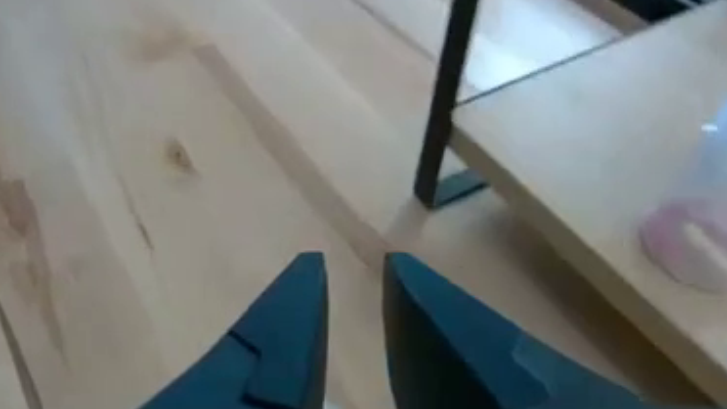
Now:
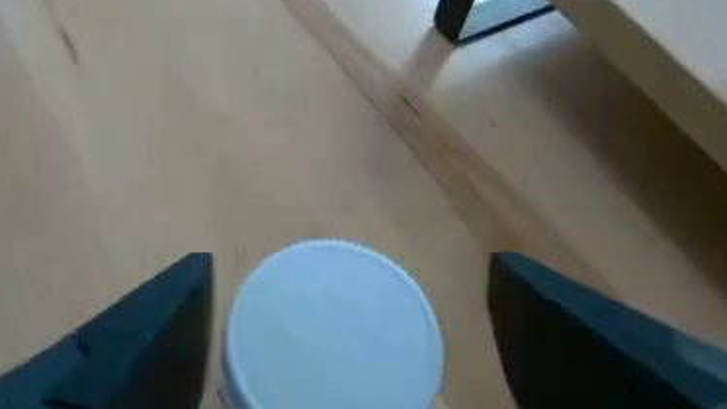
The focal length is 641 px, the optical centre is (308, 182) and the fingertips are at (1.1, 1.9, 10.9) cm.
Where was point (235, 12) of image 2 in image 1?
[262, 198]
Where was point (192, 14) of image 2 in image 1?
[231, 202]
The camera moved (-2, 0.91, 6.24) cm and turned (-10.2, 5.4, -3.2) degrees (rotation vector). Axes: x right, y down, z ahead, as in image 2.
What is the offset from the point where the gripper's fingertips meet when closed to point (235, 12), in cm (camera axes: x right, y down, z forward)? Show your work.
In image 1: (262, 198)
Lens distortion: small
Without the rotation = (262, 198) rotated by (10.2, -5.4, 3.2) degrees = (202, 78)
Disparity in y = 78 - 12 = 66 px
Pixels from centre = 78 - 182 = -104 px
Depth = (focal length * move down - pixels from centre * move ahead) / disparity = (641 * 0.91 - (-104) * 6.24) / 66 = (583.31 - (-648.96)) / 66 = 1232.27 / 66 = 18.7 cm
Right of the camera = (x - centre x) * depth / focal length = (235 - 308) * 18.7 / 641 = -2.1 cm
Down from the camera = (y - centre y) * depth / focal length = (12 - 182) * 18.7 / 641 = -5.0 cm
From the fingertips = (right, down, depth) - fingertips = (-2.1, -5.0, 18.7) - (1.1, 1.9, 10.9) = (-3.2, -6.9, 7.8) cm
Would closing now pinch that exact spot? no
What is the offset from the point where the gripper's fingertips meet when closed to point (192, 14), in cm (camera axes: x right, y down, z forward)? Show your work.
In image 1: (231, 202)
Lens distortion: small
Without the rotation = (231, 202) rotated by (10.2, -5.4, 3.2) degrees = (170, 80)
Disparity in y = 80 - 14 = 66 px
Pixels from centre = 80 - 182 = -102 px
Depth = (focal length * move down - pixels from centre * move ahead) / disparity = (641 * 0.91 - (-102) * 6.24) / 66 = (583.31 - (-636.48)) / 66 = 1219.79 / 66 = 18.5 cm
Right of the camera = (x - centre x) * depth / focal length = (192 - 308) * 18.5 / 641 = -3.3 cm
Down from the camera = (y - centre y) * depth / focal length = (14 - 182) * 18.5 / 641 = -4.8 cm
From the fingertips = (right, down, depth) - fingertips = (-3.3, -4.8, 18.5) - (1.1, 1.9, 10.9) = (-4.4, -6.7, 7.6) cm
Would closing now pinch that exact spot? no
